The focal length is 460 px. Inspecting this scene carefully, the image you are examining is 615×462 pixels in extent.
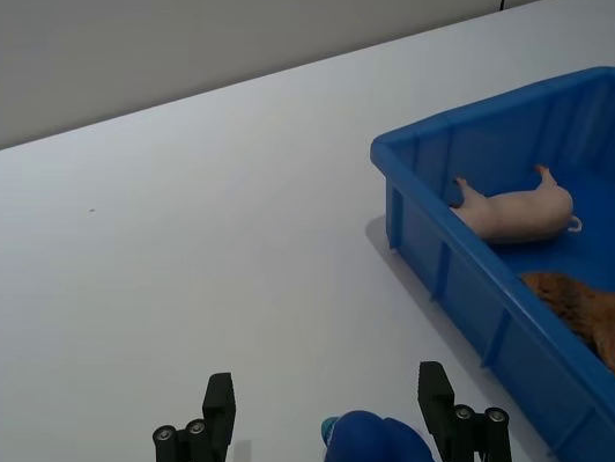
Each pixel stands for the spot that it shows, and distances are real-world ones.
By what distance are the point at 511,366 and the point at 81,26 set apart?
40.1 cm

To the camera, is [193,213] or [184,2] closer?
[193,213]

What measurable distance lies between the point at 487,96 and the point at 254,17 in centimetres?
22.9

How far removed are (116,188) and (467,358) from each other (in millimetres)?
270

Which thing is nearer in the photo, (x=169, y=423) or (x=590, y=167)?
(x=169, y=423)

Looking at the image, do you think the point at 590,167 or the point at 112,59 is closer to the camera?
the point at 590,167

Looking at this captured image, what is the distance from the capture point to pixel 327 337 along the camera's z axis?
249 mm

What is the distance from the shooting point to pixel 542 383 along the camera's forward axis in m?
0.186

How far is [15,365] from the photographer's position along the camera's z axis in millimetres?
241

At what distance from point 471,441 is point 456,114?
0.172 meters

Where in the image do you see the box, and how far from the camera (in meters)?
[473,307], 0.218 meters

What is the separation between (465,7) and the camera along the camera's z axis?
52.4 centimetres

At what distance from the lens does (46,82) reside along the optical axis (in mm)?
388

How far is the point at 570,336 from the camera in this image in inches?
6.34

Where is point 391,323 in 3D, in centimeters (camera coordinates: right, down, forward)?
(4.6, 5.1, 25.3)

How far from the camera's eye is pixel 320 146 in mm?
369

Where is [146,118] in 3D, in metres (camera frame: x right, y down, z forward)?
(-0.146, -0.102, 0.410)

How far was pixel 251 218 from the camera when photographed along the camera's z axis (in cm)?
31.4
